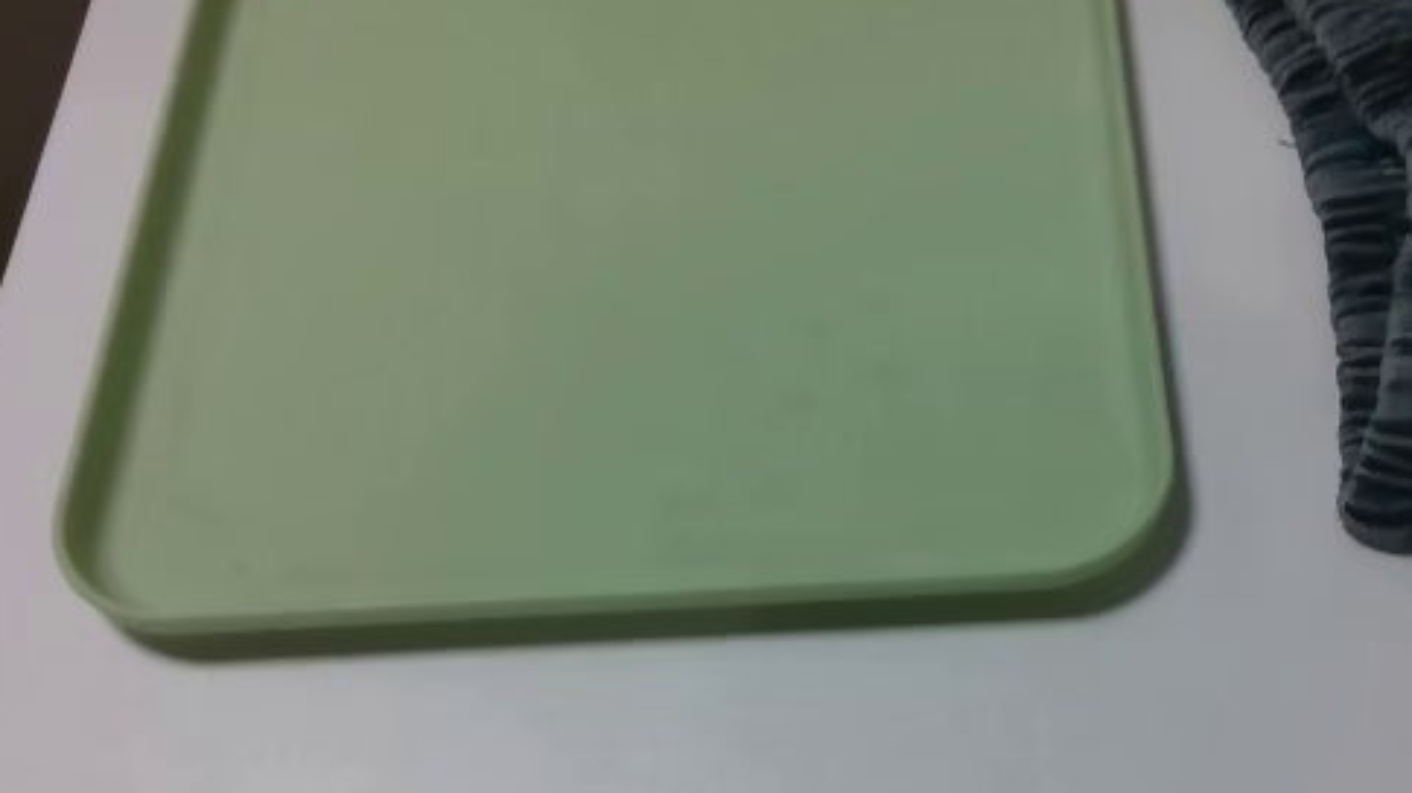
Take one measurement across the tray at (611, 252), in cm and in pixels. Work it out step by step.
Physical size ≈ 27.6 cm
Edge pixels: (124, 272), (1141, 220)
Apparent size = √((1141 − 124)² + (272 − 220)²) = 1018 px
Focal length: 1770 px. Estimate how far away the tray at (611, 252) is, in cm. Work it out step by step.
Depth = focal length × physical size / apparent size = 1770 × 27.6 / 1018 = 48.0 cm
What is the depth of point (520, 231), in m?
0.488
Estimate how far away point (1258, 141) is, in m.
0.502
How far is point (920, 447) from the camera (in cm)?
44.3
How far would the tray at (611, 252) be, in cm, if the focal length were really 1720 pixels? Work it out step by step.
Depth = focal length × physical size / apparent size = 1720 × 27.6 / 1018 = 46.6 cm
